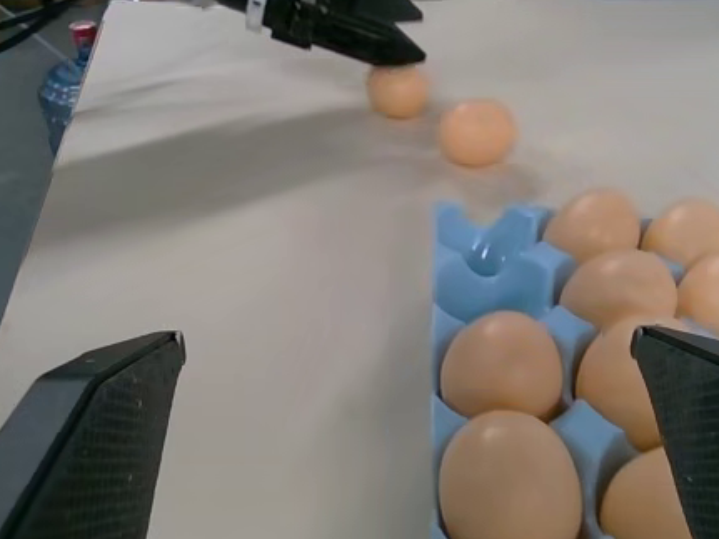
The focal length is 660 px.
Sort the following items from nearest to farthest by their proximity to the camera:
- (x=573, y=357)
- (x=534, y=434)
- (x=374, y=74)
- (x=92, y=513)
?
1. (x=92, y=513)
2. (x=534, y=434)
3. (x=573, y=357)
4. (x=374, y=74)

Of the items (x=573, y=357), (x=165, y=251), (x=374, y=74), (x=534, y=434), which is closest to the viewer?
(x=534, y=434)

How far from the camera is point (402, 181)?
41.1cm

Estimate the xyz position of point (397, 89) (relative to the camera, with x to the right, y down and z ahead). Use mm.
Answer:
(27, -125, 463)

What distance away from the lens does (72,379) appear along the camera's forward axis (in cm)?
7.7

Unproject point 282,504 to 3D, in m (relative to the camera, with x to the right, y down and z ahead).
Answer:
(-0.027, 0.081, 0.225)

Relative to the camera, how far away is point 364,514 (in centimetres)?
22.3

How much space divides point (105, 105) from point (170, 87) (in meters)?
0.05

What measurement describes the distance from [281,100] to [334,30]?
0.273ft

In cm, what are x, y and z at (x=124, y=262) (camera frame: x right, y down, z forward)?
(-11.9, -0.3, 33.6)

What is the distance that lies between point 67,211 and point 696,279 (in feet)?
1.06

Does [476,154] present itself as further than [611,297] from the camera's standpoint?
Yes

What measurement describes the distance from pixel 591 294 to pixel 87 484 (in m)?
0.23

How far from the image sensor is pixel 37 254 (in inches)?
13.35

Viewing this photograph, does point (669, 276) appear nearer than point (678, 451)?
No

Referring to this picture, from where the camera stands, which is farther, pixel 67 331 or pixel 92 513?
pixel 67 331

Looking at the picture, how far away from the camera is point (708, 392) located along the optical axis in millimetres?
81

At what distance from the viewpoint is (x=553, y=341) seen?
22.9cm

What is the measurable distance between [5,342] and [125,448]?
0.24 meters

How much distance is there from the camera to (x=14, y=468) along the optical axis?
6.3cm

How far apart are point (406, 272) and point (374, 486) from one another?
0.422 feet

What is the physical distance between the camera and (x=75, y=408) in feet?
0.23

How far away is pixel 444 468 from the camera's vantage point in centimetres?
20.1
